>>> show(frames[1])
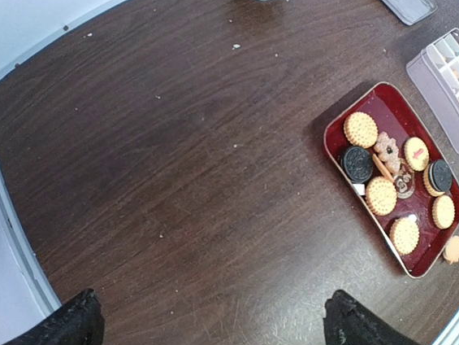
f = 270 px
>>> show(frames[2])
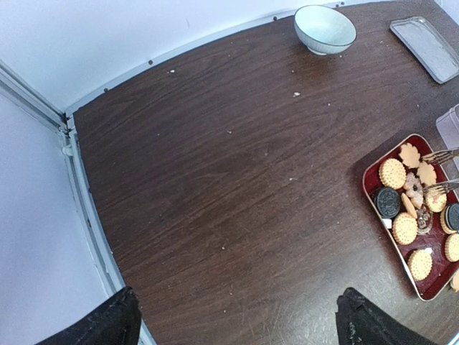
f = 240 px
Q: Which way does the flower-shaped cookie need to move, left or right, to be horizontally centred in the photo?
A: left
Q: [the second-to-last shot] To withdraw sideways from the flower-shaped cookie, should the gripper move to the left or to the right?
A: left
